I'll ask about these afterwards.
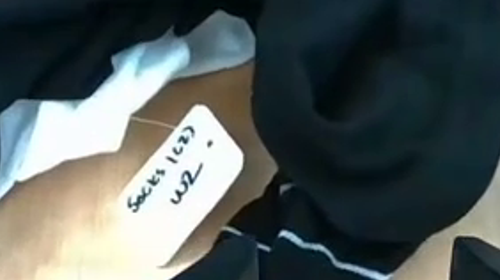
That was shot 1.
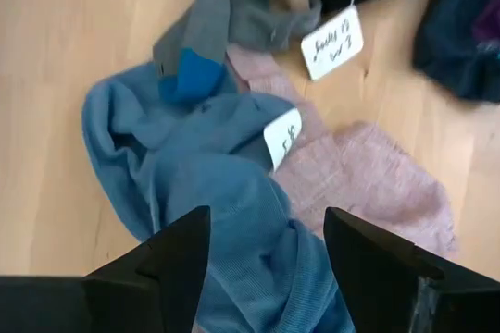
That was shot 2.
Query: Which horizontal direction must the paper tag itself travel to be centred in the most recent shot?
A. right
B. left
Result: B. left
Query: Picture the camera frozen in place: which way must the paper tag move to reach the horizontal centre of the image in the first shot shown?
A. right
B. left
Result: A. right
